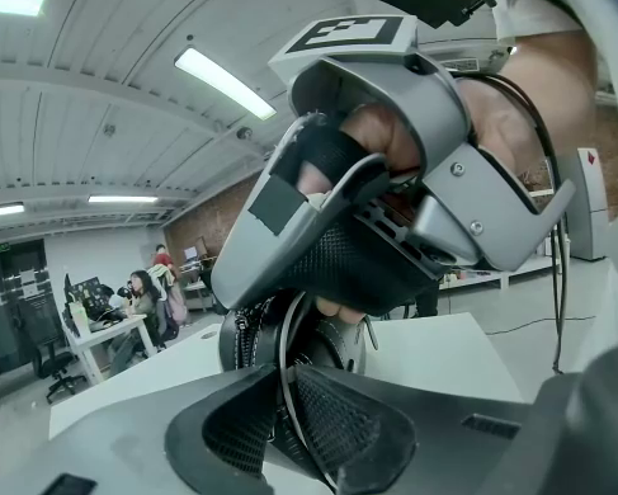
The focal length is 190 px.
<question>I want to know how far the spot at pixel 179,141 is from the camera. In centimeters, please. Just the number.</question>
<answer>216.2</answer>
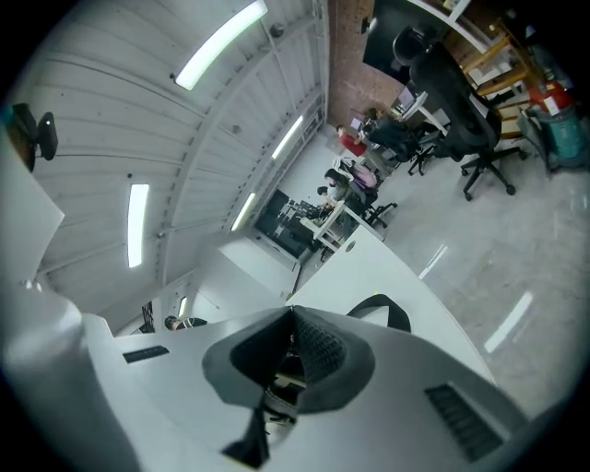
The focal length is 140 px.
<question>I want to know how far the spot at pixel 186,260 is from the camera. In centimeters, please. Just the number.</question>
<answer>295.1</answer>
